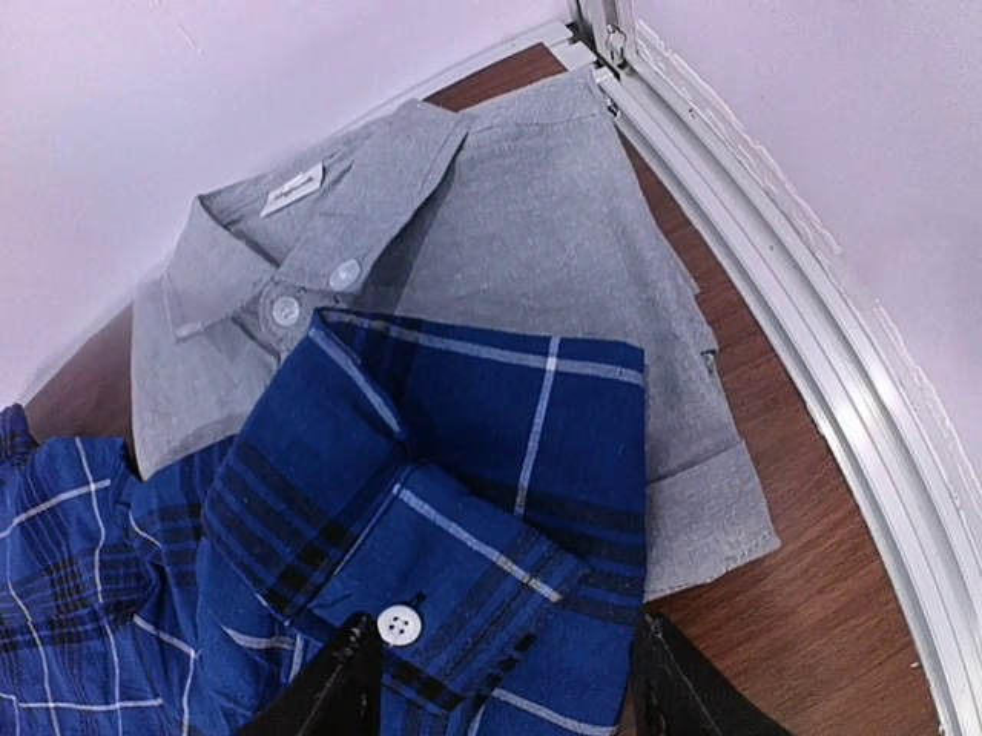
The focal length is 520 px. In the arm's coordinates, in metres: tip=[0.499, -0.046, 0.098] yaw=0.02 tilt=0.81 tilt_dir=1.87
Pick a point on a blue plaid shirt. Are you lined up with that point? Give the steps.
Blue plaid shirt: pixel (451, 471)
Spot straight below the gripper: (557, 612)
Gap right in the image ≈ -0.030 m
Gap up in the image ≈ 0.043 m
Image right, in the arm's axes = (cos(yaw), sin(yaw)) = (cos(0.02), sin(0.02)) = (1.000, 0.020)
Image up, in the arm's axes = (-sin(yaw), cos(yaw)) = (-0.020, 1.000)
Move = gap right × image right + gap up × image up = -0.030 × (1.000, 0.020) + 0.043 × (-0.020, 1.000) = (-0.031, 0.042) m
Goal = tip + move = (0.499, -0.046) + (-0.031, 0.042) = (0.468, -0.004) m
Distance to move = √((-0.031)² + 0.042²) = 0.052 m
Lined up (within 0.02 m)? 0.052 ≥ 0.02, so no
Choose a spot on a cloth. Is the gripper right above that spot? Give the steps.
Cloth: pixel (499, 215)
Spot straight below the gripper: (557, 612)
Gap right in the image ≈ -0.015 m
Gap up in the image ≈ 0.137 m
Image right, in the arm's axes = (cos(yaw), sin(yaw)) = (cos(0.02), sin(0.02)) = (1.000, 0.020)
Image up, in the arm's axes = (-sin(yaw), cos(yaw)) = (-0.020, 1.000)
Move = gap right × image right + gap up × image up = -0.015 × (1.000, 0.020) + 0.137 × (-0.020, 1.000) = (-0.018, 0.137) m
Goal = tip + move = (0.499, -0.046) + (-0.018, 0.137) = (0.481, 0.091) m
Distance to move = √((-0.018)² + 0.137²) = 0.138 m
Lined up (within 0.02 m)? 0.138 ≥ 0.02, so no
